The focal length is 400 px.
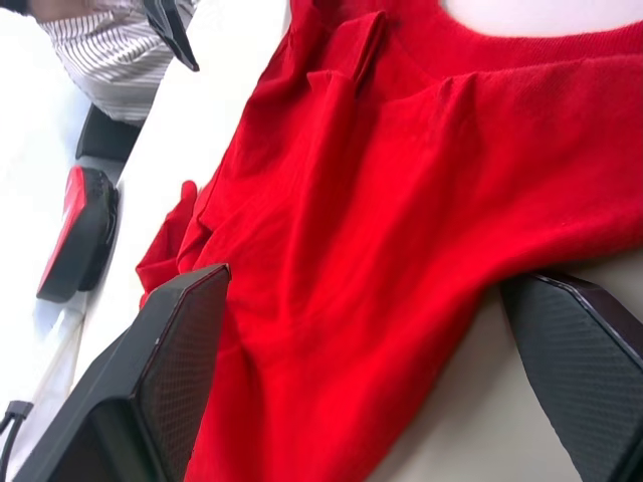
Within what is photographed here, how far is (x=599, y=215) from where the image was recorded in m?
0.076

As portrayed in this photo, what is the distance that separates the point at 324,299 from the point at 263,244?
45 millimetres

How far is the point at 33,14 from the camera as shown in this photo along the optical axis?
0.866m

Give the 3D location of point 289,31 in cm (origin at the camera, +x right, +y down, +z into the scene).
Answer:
(-1.7, -11.3, 21.2)

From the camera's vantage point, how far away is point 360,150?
13.9 cm

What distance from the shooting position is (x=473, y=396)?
0.094 metres

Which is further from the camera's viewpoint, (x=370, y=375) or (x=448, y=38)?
(x=448, y=38)

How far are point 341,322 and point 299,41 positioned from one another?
16.2cm

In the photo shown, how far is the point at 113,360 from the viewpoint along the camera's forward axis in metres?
0.061

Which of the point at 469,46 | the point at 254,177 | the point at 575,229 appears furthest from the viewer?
the point at 254,177

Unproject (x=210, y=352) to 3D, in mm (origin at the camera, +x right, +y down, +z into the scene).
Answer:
(-24, 25, 86)

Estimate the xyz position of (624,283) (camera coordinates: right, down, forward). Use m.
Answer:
(0.062, 0.009, 0.080)

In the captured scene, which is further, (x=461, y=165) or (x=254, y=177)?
(x=254, y=177)

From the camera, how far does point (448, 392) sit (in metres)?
0.097

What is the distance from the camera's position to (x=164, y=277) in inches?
9.35

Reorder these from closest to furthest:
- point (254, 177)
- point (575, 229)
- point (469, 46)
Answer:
point (575, 229) < point (469, 46) < point (254, 177)

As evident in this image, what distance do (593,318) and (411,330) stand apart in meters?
0.037

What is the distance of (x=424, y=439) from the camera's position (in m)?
0.100

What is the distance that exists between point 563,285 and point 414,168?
51 millimetres

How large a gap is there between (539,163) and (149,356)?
85 mm

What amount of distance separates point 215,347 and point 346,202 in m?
0.067

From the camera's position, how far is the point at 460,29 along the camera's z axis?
0.139 metres

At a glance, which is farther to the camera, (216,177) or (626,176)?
(216,177)
